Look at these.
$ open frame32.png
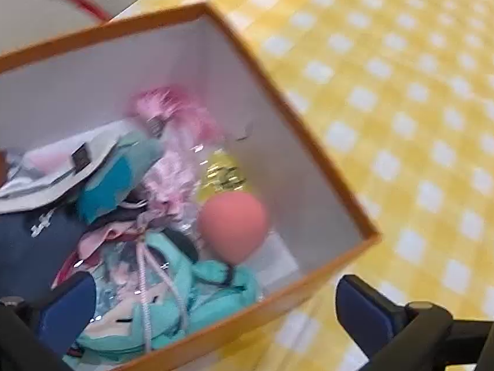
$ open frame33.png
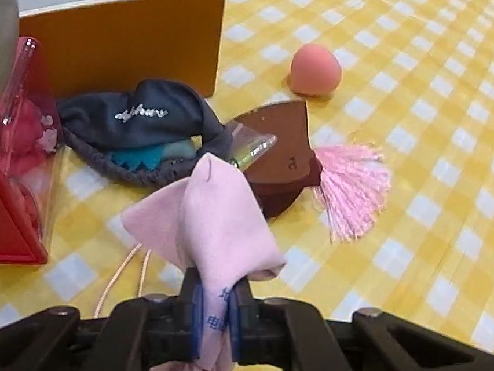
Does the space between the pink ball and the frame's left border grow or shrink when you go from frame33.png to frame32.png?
shrink
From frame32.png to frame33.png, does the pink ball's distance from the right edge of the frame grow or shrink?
shrink
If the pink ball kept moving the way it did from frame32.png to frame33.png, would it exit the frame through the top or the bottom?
the top
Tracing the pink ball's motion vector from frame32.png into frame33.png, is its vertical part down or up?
up
